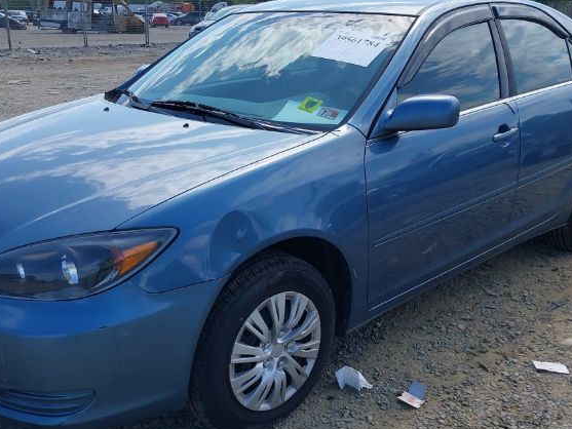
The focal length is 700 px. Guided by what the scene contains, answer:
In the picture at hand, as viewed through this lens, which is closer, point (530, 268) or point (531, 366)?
point (531, 366)

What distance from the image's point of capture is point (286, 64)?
3.50m

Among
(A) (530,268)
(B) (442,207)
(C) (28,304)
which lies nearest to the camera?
(C) (28,304)

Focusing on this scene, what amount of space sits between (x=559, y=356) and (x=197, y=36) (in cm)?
273

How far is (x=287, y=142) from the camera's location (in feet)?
9.56

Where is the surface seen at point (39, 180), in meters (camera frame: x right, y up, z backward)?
(-0.96, 0.13, -2.70)

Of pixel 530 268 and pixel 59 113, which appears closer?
pixel 59 113

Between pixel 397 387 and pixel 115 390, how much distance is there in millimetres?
1443

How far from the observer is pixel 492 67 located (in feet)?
12.7

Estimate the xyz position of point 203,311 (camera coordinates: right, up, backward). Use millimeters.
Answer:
(-288, -340, -2444)

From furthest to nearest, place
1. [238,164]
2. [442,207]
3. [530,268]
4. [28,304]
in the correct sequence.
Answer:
[530,268] → [442,207] → [238,164] → [28,304]

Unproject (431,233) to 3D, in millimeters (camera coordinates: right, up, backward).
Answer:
(698, -91, -3381)

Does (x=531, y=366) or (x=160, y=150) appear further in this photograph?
(x=531, y=366)

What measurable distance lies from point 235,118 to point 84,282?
1229 millimetres

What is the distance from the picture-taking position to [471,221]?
364cm

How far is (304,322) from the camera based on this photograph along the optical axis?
287 cm

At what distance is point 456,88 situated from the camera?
3.57 m

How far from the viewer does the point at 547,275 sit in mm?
4586

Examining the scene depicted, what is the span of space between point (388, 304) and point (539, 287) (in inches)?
60.1

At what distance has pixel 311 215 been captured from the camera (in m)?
2.77

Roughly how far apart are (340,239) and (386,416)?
0.80 metres

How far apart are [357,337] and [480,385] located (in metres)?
0.69

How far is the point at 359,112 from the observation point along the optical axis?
3098mm
